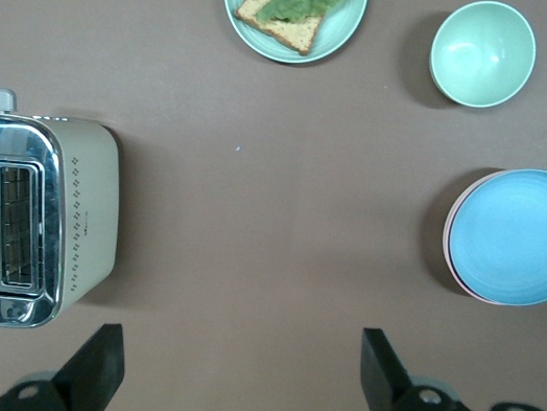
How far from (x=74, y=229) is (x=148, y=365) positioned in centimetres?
30.2

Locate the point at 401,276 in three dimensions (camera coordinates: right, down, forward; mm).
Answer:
(199, 110, 634)

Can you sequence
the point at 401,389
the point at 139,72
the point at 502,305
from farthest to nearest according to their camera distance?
1. the point at 502,305
2. the point at 139,72
3. the point at 401,389

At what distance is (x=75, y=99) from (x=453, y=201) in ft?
1.946

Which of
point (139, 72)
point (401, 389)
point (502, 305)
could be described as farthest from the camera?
point (502, 305)

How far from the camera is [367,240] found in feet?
2.054

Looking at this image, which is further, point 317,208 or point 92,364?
point 317,208

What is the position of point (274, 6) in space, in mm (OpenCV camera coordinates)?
(1, -268, 538)

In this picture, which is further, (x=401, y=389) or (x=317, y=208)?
(x=317, y=208)

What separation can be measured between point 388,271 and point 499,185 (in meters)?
0.204

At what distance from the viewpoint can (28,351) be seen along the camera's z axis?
67.0cm

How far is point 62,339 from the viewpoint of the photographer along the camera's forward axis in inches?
26.17

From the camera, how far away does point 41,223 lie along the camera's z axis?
1.493ft

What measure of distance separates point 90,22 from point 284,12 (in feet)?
0.951

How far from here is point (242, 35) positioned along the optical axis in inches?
22.16

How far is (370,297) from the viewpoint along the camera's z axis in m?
0.640

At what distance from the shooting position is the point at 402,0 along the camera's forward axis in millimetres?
571

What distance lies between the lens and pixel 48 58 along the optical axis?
1.951 ft

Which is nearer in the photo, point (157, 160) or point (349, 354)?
point (157, 160)

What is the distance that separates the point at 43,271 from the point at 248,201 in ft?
0.950

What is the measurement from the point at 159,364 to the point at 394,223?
1.453 feet

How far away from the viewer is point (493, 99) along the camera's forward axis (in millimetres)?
556

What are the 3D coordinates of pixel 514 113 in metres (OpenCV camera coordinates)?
(0.354, -0.135, 0.592)
